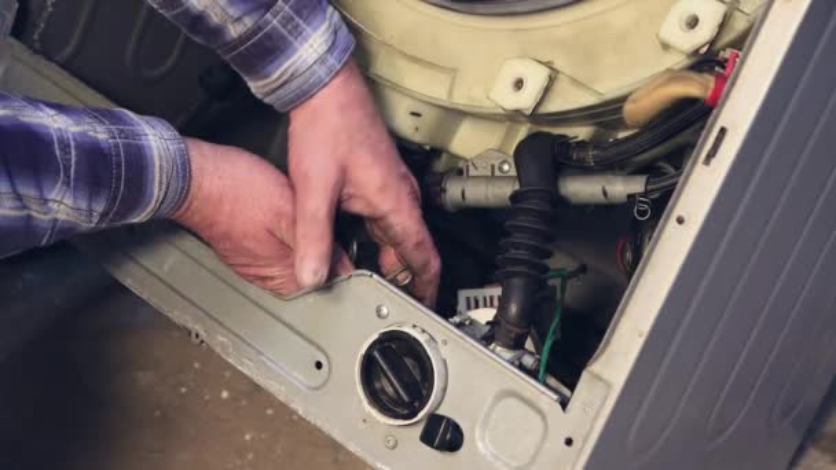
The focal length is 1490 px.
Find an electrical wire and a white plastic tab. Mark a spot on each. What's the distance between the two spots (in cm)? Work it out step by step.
Electrical wire: at (557, 315), depth ≈ 124.9 cm
White plastic tab: at (520, 85), depth ≈ 126.8 cm
Offset in the image plane ≈ 19.7 cm
Depth offset = 126.8 - 124.9 = 1.9 cm
Total distance = sqrt(offset in the image plane^2 + depth offset^2) = sqrt(19.7^2 + 1.9^2) = 19.8 cm
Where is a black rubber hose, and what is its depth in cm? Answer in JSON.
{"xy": [528, 239], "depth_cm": 123.2}
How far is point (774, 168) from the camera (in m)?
1.104
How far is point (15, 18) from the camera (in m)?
1.329
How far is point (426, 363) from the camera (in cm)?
114.9
